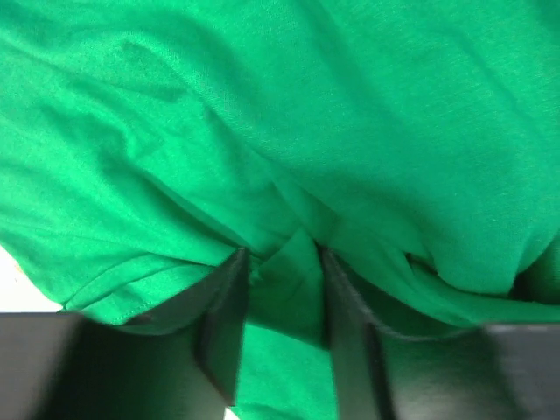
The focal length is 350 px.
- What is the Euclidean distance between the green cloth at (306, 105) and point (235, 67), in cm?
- 2.5 cm
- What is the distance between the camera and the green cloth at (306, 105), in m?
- 0.102 m
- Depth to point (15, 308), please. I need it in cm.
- 23.8 cm
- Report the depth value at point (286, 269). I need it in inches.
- 5.7 in
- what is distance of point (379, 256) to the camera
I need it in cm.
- 13.1 cm
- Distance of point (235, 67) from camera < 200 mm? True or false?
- true
